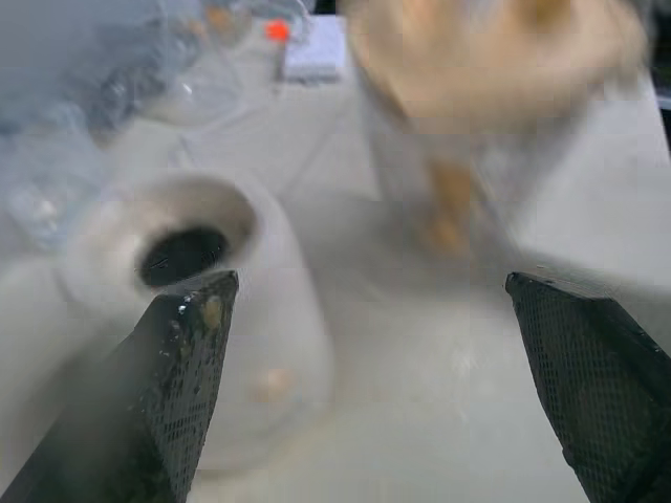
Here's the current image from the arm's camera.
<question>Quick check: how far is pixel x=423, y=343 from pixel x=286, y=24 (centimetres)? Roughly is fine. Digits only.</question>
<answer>63</answer>
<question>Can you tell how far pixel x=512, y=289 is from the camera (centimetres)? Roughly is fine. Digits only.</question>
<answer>10</answer>
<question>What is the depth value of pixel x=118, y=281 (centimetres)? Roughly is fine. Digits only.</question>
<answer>20</answer>
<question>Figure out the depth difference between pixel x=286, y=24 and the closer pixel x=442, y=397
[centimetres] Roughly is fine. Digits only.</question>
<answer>42</answer>
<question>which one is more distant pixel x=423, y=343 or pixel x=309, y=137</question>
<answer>pixel x=309, y=137</answer>
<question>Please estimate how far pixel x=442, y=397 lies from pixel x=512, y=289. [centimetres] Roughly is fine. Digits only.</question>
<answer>21</answer>
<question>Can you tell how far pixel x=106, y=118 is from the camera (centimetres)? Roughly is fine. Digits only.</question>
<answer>52</answer>
